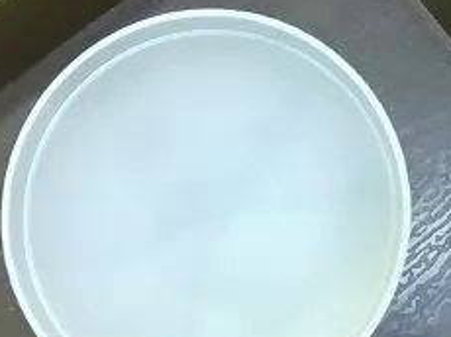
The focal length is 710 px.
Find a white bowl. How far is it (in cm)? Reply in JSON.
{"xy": [208, 196], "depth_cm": 23.7}
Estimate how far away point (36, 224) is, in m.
0.20
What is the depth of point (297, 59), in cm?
19.7
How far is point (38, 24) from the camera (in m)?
0.24
